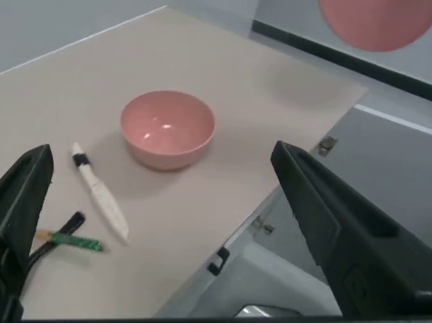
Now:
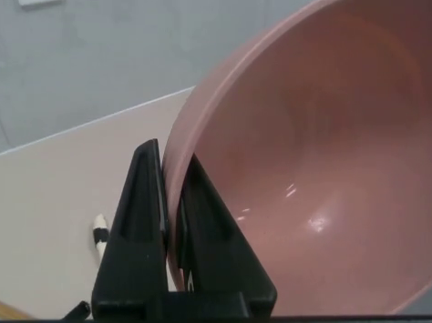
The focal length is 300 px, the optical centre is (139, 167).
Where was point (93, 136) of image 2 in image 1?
[51, 68]
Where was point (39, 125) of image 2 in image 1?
out of view
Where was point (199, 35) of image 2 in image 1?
out of view
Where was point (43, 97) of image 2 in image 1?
out of view
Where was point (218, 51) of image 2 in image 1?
out of view
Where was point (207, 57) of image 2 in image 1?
out of view
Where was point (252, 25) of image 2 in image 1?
out of view
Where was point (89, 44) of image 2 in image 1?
out of view
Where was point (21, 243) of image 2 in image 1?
hidden
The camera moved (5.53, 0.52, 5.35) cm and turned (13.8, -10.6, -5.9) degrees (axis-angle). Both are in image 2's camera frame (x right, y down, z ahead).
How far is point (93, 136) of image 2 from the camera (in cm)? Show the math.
Same point in image 1: (51, 68)
Lens distortion: small
Corrected for the turn = (51, 68) rotated by (-13.8, 10.6, 5.9) degrees = (118, 141)
Shift in x = 118 - 93 = 25 px
Pixels from centre = 118 - 139 = -21 px
Depth = (focal length · move right - pixels from centre · move ahead) / shift = (300 · 5.53 - (-21) · 5.35) / 25 = (1659 - (-112.35)) / 25 = 1771.35 / 25 = 70.9 cm
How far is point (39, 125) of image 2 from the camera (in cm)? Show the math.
Same point in image 1: out of view, so can't triangulate
Depth by eye ≈ 66.9 cm
